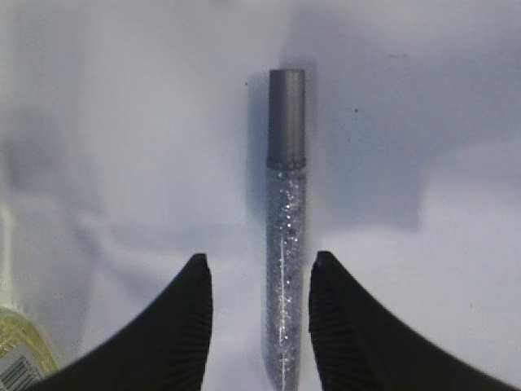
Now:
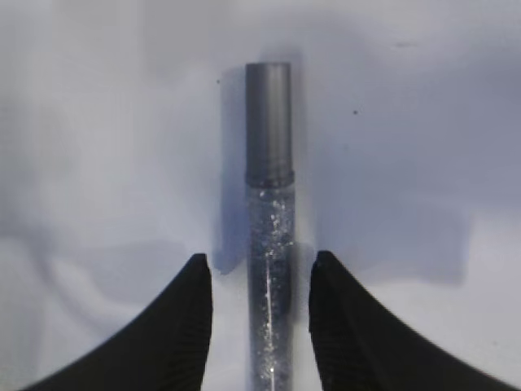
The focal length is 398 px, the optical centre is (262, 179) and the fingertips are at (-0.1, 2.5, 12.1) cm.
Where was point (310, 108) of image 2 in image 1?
[321, 107]
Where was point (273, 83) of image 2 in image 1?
[291, 85]
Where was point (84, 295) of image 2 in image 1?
[126, 261]
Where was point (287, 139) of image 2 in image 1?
[301, 131]
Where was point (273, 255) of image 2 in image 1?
[287, 225]
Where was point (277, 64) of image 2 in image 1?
[294, 70]
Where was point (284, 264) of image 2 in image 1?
[297, 233]
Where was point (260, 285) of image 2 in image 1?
[275, 251]
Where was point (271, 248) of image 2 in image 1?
[286, 220]
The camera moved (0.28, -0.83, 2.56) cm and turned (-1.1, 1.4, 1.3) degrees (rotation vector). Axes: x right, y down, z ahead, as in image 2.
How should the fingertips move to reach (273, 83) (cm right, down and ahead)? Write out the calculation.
Same point in image 1: (291, 85)
Lens distortion: small
Corrected for the turn = (291, 85) rotated by (1.1, -1.4, -1.3) degrees = (279, 77)
Parallax in x = 279 − 273 = 6 px, too small to triangulate
Depth by eye ≈ 10.3 cm
Right of the camera = (x − centre x) × depth / focal length = (273 − 262) × 10.3 / 398 = 0.3 cm
Down from the camera = (y − centre y) × depth / focal length = (83 − 179) × 10.3 / 398 = -2.5 cm
Offset = (right, down, depth) − fingertips = (0.3, -2.5, 10.3) − (-0.1, 2.5, 12.1) = (0.4, -5.0, -1.8) cm
Is that point where the fingertips would close? no
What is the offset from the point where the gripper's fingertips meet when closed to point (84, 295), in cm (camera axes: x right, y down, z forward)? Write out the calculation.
Same point in image 1: (126, 261)
Lens distortion: small
Corrected for the turn = (126, 261) rotated by (1.1, -1.4, -1.3) degrees = (117, 257)
Parallax in y = 257 − 295 = -38 px
Pixels from centre = 257 − 179 = 78 px
Depth = (focal length × move down − pixels from centre × move ahead) / parallax = (398 × (-0.83) − 78 × 2.56) / (-38) = (-330.34 − 199.68) / (-38) = -530.02 / (-38) = 13.9 cm
Right of the camera = (x − centre x) × depth / focal length = (84 − 262) × 13.9 / 398 = -6.2 cm
Down from the camera = (y − centre y) × depth / focal length = (295 − 179) × 13.9 / 398 = 4.1 cm
Offset = (right, down, depth) − fingertips = (-6.2, 4.1, 13.9) − (-0.1, 2.5, 12.1) = (-6.1, 1.6, 1.8) cm
Is that point where the fingertips would close? no
